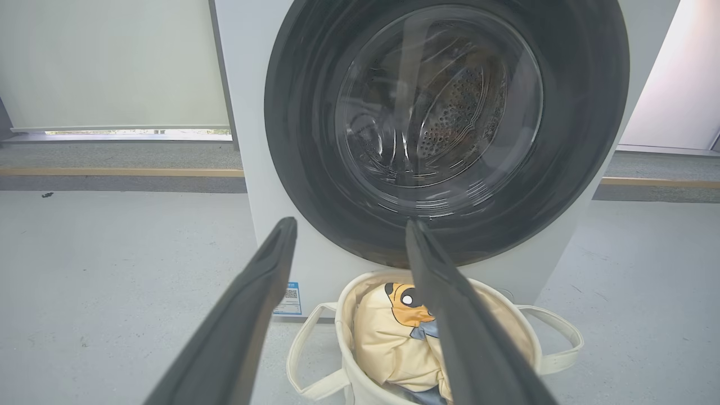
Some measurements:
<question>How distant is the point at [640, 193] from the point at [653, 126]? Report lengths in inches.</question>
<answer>It comes to 18.7in.</answer>
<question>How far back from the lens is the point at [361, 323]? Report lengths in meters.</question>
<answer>It's about 0.460m away.</answer>
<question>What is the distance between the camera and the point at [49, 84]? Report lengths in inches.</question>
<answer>50.2in or so.</answer>
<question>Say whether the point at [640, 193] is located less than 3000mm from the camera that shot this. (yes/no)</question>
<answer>yes</answer>
